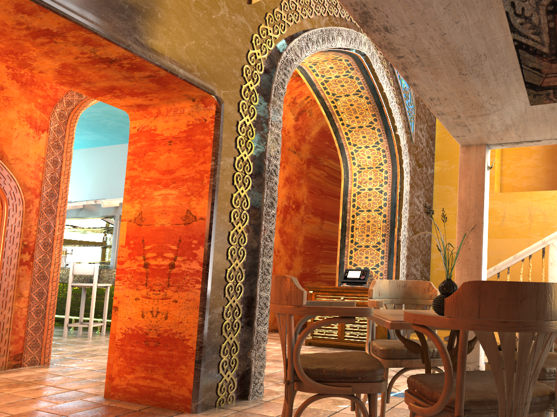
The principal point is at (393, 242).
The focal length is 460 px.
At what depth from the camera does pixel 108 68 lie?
3.54 meters

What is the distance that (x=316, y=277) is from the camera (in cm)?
1169

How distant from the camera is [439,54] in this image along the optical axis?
2.66m

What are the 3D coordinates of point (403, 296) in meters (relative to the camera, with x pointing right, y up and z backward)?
(0.12, -0.49, -4.10)

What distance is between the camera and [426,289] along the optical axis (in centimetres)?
409

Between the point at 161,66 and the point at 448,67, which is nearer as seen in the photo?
the point at 448,67

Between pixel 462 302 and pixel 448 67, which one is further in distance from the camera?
pixel 448 67

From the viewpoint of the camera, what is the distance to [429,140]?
9.75 metres

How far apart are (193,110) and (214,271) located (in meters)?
1.48

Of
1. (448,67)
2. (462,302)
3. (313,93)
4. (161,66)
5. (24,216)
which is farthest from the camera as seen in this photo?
(313,93)

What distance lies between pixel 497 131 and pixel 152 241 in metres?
3.24

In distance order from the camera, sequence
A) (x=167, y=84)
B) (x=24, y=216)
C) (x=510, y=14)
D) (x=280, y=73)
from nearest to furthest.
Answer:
(x=510, y=14) < (x=167, y=84) < (x=280, y=73) < (x=24, y=216)

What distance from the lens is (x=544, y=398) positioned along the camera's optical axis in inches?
82.7

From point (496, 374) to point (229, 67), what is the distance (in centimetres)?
364

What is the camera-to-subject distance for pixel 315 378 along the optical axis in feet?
8.38

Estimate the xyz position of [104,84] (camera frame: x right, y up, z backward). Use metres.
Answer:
(-2.41, 1.31, -3.86)

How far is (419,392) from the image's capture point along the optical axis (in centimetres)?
227

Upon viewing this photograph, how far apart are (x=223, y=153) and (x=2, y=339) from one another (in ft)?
12.1

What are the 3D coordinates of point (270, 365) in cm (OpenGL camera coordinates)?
(-155, -164, -611)

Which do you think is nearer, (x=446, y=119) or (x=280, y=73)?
(x=446, y=119)

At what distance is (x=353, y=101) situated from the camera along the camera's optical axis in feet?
24.8

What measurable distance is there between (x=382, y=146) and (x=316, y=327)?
19.5ft

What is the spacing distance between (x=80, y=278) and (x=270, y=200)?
23.3 feet
